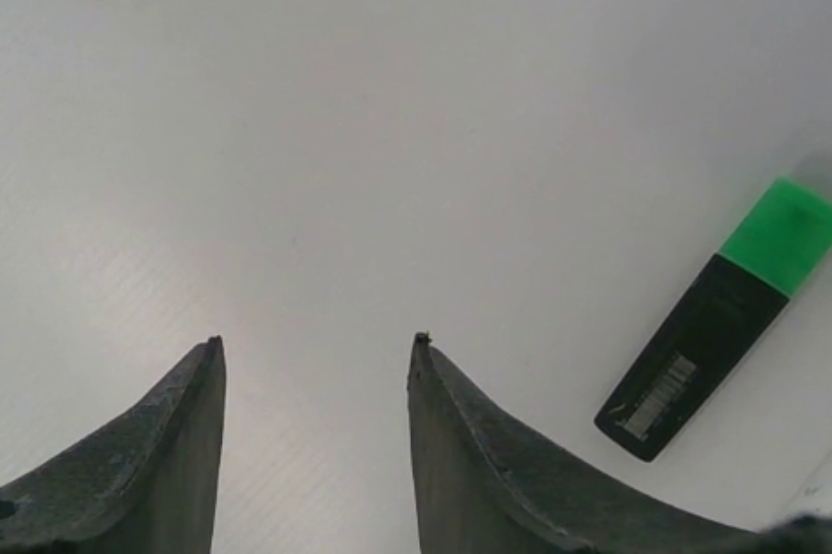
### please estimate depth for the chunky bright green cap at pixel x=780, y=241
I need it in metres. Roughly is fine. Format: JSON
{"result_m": 0.25}

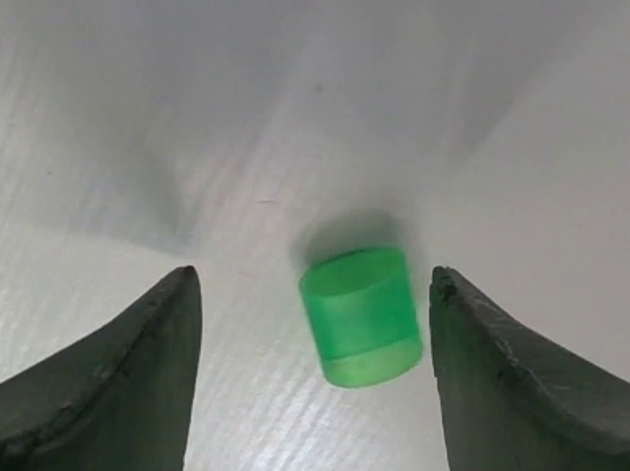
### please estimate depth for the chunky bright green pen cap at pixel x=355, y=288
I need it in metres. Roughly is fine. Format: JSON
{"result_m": 0.16}

